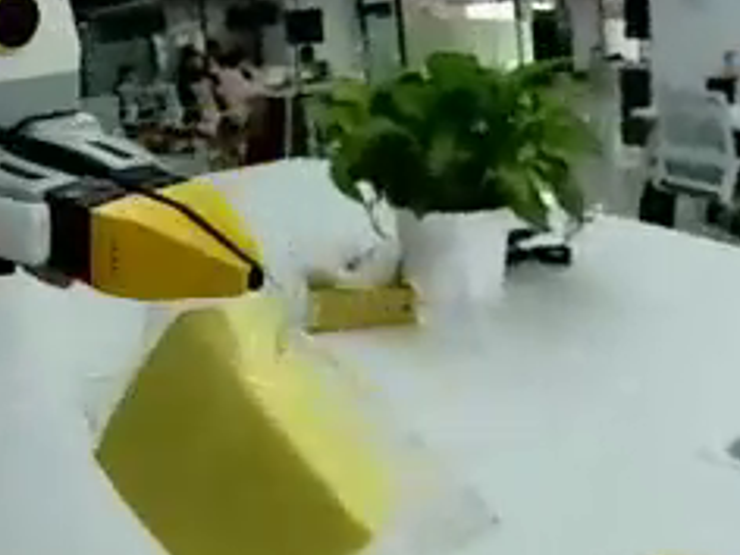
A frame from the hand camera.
the white pot, width
Measure in cm. Roughly is fine. Answer: Maybe 13cm.
Not the pixel distance, the real one: how far is the white pot near (453, 252) from the potted plant near (465, 142) (cm)? Roughly is fine. Answer: roughly 14cm
From where this photo was taken, how far away is the white pot (cm)? Roughly is fine. Answer: 79cm from the camera.
